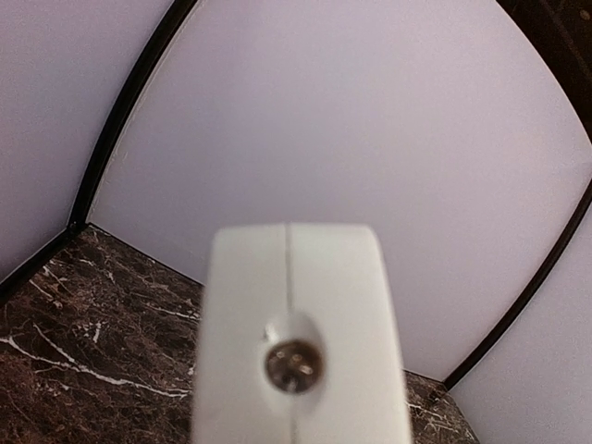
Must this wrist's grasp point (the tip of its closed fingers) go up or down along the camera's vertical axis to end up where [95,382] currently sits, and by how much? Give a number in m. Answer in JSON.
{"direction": "down", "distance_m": 0.138}

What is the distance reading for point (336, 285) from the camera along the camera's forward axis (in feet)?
0.221

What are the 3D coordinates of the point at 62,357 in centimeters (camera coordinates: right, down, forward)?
(-27.7, 16.5, 29.7)

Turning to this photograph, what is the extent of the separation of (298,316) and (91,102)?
1.652 ft

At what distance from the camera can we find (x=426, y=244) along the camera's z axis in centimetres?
70.8

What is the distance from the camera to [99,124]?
48.3cm

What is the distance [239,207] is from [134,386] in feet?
1.267

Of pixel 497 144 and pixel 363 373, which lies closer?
pixel 363 373

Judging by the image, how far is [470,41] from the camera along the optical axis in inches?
21.54

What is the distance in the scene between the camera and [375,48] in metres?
0.542

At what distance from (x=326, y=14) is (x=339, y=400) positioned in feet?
2.069

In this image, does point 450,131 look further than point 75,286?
Yes

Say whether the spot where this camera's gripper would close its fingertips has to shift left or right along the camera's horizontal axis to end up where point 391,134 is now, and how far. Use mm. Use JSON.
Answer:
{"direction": "right", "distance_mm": 208}

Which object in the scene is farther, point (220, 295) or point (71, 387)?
point (71, 387)

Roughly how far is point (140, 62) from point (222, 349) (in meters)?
0.583

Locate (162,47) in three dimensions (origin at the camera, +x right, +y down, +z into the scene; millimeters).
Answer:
(-227, -318, 483)

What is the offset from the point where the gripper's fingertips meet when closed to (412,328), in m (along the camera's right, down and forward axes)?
(0.339, 0.236, 0.705)

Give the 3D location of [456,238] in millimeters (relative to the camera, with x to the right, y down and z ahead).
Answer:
(419, 37, 715)

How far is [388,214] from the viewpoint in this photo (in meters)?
0.667

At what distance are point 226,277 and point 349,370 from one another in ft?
0.111

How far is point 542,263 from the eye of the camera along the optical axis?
80.4 centimetres

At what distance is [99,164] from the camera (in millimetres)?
537

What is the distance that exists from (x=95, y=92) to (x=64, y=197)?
0.208m

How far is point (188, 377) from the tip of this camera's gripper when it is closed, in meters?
0.384

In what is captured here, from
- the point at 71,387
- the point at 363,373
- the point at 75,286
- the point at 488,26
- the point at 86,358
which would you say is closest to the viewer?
the point at 363,373

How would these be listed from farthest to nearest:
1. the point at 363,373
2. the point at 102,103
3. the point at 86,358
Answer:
the point at 102,103 → the point at 86,358 → the point at 363,373

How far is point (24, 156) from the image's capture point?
0.288m
